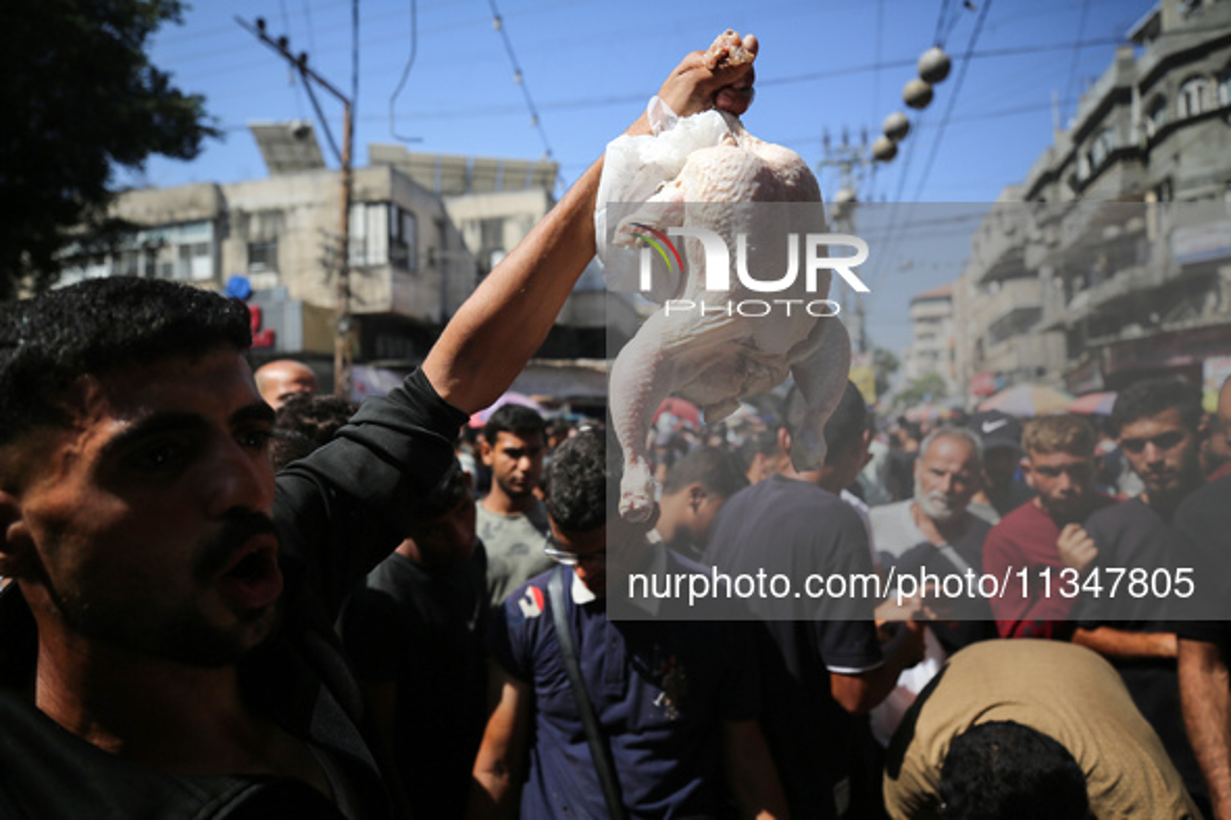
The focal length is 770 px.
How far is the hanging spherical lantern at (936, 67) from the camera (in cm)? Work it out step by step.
Edges: (935, 45), (935, 84)
True size ≈ 31.6 cm
Apparent size = 84 - 45 = 39 px
Depth = focal length * true size / apparent size = 770 * 31.6 / 39 = 623.9 cm
